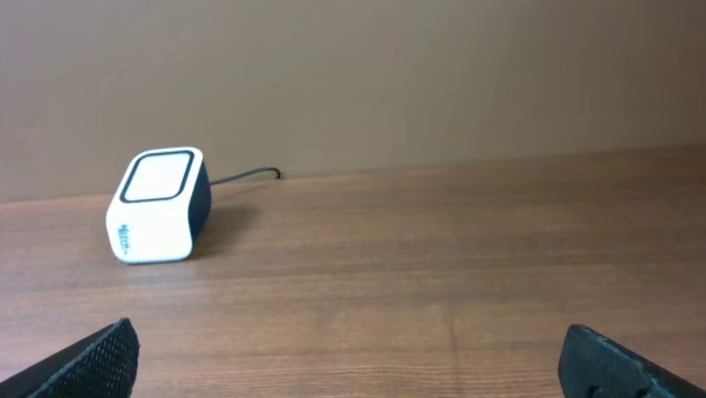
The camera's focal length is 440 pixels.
<question>The point at <379, 15> — depth, in inches?</question>
<answer>21.1 inches</answer>
<question>i need the depth for the point at <459, 236>
Measure in inches.</question>
<answer>18.4 inches</answer>
<question>depth from camera for the point at <77, 378>
Measure in inches.</question>
<answer>2.9 inches</answer>
<question>What's the camera depth reading for the point at <556, 8>, in inches?</question>
<answer>20.9 inches</answer>
<question>Depth estimate for the point at <77, 242>, please. Measure in inches.</question>
<answer>21.1 inches</answer>
<question>How far into the scene is the point at <459, 50>, counting from the camera, in inches?</question>
<answer>21.9 inches</answer>
